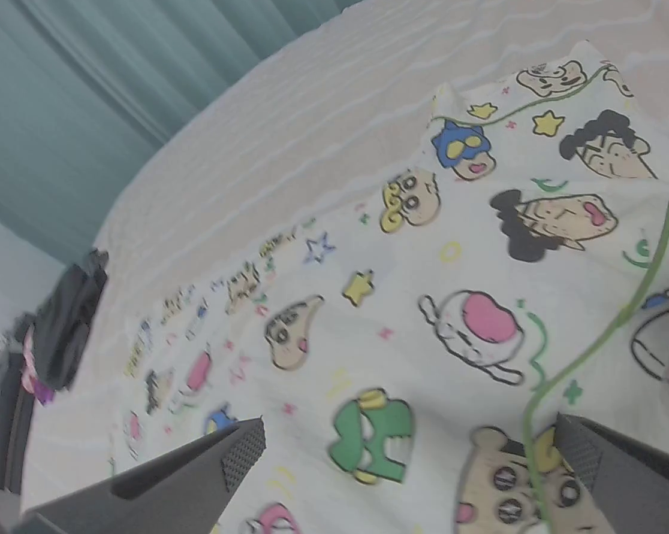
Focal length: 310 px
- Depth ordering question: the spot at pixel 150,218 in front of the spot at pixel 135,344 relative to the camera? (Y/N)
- N.
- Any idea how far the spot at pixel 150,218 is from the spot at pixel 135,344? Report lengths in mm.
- 382 mm.
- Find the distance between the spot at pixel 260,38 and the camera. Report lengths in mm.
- 1134 mm.
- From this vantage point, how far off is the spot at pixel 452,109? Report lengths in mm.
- 196 mm.
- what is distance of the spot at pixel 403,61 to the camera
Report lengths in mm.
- 332 mm.
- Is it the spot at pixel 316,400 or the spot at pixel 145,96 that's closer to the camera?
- The spot at pixel 316,400.
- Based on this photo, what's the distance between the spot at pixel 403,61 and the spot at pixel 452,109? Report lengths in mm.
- 194 mm.
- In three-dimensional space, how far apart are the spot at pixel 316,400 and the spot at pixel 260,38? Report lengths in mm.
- 1445 mm.
